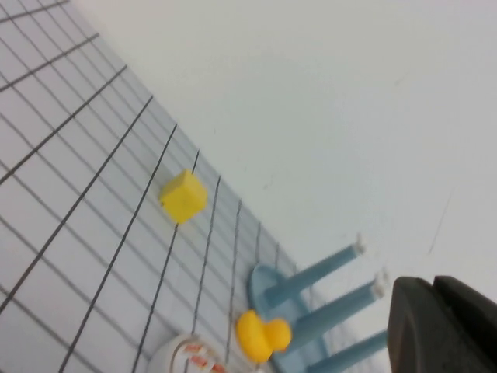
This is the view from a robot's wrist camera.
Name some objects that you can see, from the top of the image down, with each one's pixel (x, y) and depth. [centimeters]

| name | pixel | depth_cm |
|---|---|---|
| yellow cube | [185, 196] | 47.6 |
| yellow rubber duck | [258, 339] | 46.3 |

